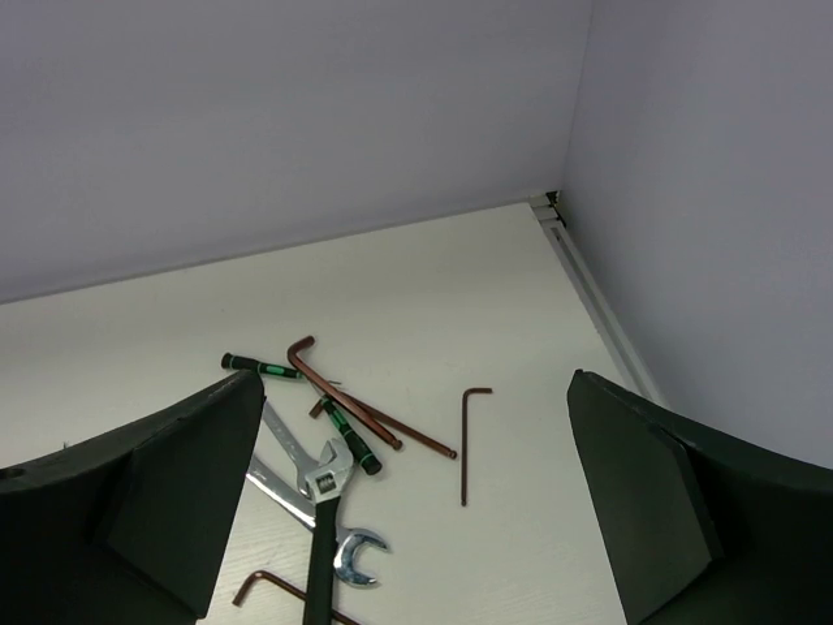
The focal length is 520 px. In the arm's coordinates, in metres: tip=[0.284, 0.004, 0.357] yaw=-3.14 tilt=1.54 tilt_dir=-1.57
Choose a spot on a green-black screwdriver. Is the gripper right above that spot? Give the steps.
Green-black screwdriver: at (350, 436)
Going straight down, the gripper lands at: (448, 604)
Offset right in the image ≈ -0.092 m
Offset up in the image ≈ 0.146 m
Image right, in the arm's axes = (cos(yaw), sin(yaw)) = (cos(-3.14), sin(-3.14)) = (-1.000, -0.002)
Image up, in the arm's axes = (-sin(yaw), cos(yaw)) = (0.002, -1.000)
Move = offset right * image right + offset up * image up = -0.092 * (-1.000, -0.002) + 0.146 * (0.002, -1.000) = (0.092, -0.146) m
Goal = tip + move = (0.284, 0.004) + (0.092, -0.146) = (0.376, -0.142) m
Distance to move = sqrt(0.092^2 + (-0.146)^2) = 0.173 m
Lined up (within 0.02 m)? 0.173 >= 0.02, so no
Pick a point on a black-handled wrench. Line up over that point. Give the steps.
Black-handled wrench: at (319, 535)
Going straight down, the gripper lands at: (448, 604)
Offset right in the image ≈ -0.115 m
Offset up in the image ≈ 0.054 m
Image right, in the arm's axes = (cos(yaw), sin(yaw)) = (cos(-3.14), sin(-3.14)) = (-1.000, -0.002)
Image up, in the arm's axes = (-sin(yaw), cos(yaw)) = (0.002, -1.000)
Move = offset right * image right + offset up * image up = -0.115 * (-1.000, -0.002) + 0.054 * (0.002, -1.000) = (0.115, -0.054) m
Goal = tip + move = (0.284, 0.004) + (0.115, -0.054) = (0.399, -0.050) m
Distance to move = sqrt(0.115^2 + (-0.054)^2) = 0.127 m
Already lined up (within 0.02 m)? 0.127 >= 0.02, so no
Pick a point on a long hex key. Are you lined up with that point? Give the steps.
Long hex key: at (371, 416)
Going straight down, the gripper lands at: (448, 604)
Offset right in the image ≈ -0.074 m
Offset up in the image ≈ 0.172 m
Image right, in the arm's axes = (cos(yaw), sin(yaw)) = (cos(-3.14), sin(-3.14)) = (-1.000, -0.002)
Image up, in the arm's axes = (-sin(yaw), cos(yaw)) = (0.002, -1.000)
Move = offset right * image right + offset up * image up = -0.074 * (-1.000, -0.002) + 0.172 * (0.002, -1.000) = (0.074, -0.172) m
Goal = tip + move = (0.284, 0.004) + (0.074, -0.172) = (0.358, -0.168) m
Distance to move = sqrt(0.074^2 + (-0.172)^2) = 0.187 m
Lined up (within 0.02 m)? 0.187 >= 0.02, so no
